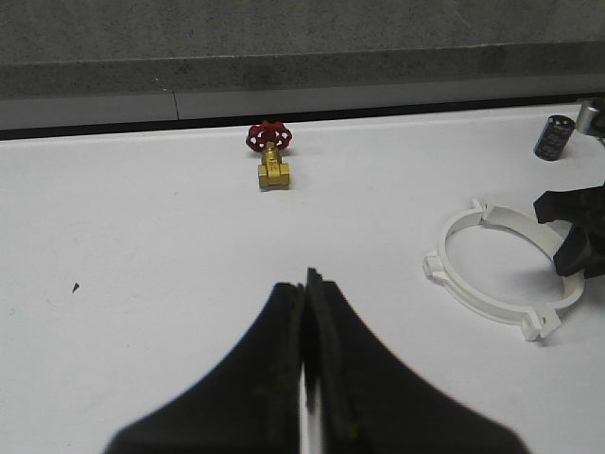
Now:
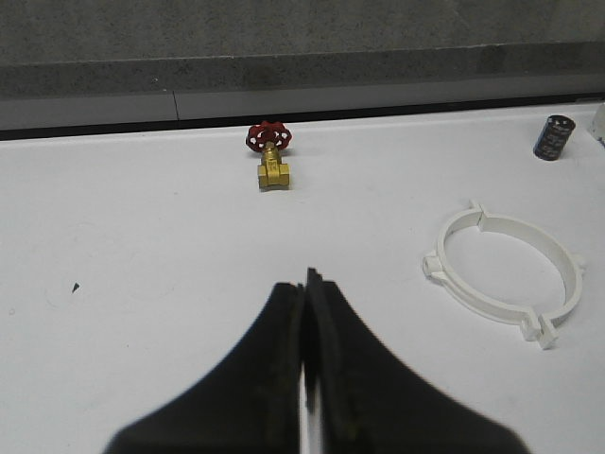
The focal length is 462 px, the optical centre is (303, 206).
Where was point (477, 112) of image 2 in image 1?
[478, 111]
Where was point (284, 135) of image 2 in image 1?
[284, 135]
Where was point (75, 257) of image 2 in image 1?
[75, 257]
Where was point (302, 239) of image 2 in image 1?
[302, 239]
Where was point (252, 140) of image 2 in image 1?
[253, 140]
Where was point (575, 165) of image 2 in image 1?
[575, 164]
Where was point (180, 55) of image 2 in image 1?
[180, 54]
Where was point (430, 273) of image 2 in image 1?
[431, 273]
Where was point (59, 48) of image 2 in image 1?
[59, 48]
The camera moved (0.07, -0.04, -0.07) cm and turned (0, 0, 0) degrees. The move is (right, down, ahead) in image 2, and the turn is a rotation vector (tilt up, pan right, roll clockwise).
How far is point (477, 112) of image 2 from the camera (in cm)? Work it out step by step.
Same point in image 1: (478, 111)
Lens distortion: small
With the camera's turn undone = (478, 111) rotated by (0, 0, 0) degrees = (478, 111)
Parallax in x = 478 - 477 = 1 px, too small to triangulate
Depth ≈ 62.4 cm
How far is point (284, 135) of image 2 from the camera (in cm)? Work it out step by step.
Same point in image 1: (284, 135)
Lens distortion: small
With the camera's turn undone = (284, 135) rotated by (0, 0, 0) degrees = (284, 135)
Parallax in x = 284 - 284 = 0 px, too small to triangulate
Depth ≈ 54.1 cm
